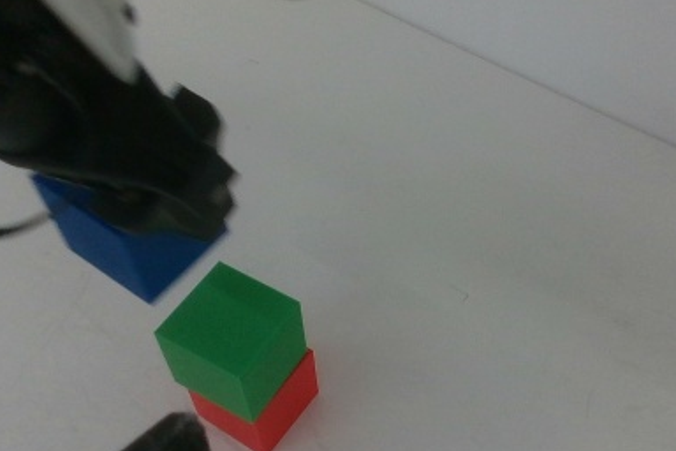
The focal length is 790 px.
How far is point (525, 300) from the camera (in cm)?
52.5
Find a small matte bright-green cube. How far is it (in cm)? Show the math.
Location: (231, 333)
Edges: (183, 301), (284, 378)
Apparent span = √((284 − 183)² + (378 − 301)²) = 127 px
Physical span ≈ 6.4 cm
Depth = focal length × physical span / apparent span = 790 × 6.4 / 127 = 39.8 cm
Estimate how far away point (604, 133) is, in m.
0.62
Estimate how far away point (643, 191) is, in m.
0.59
